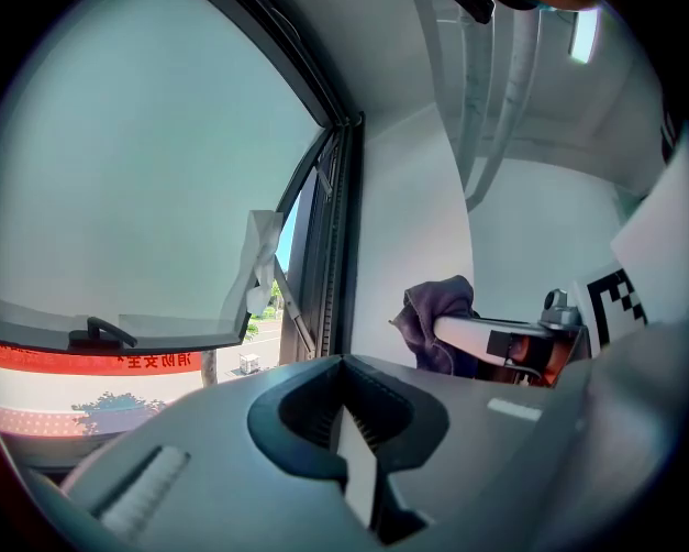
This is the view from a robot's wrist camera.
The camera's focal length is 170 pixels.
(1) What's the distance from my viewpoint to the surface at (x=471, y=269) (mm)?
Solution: about 287 millimeters
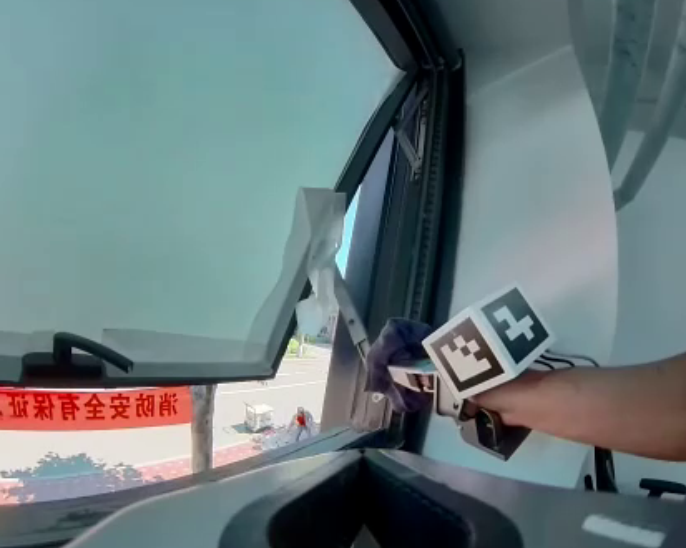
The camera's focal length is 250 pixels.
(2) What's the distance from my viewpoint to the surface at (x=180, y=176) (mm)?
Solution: about 329 millimeters
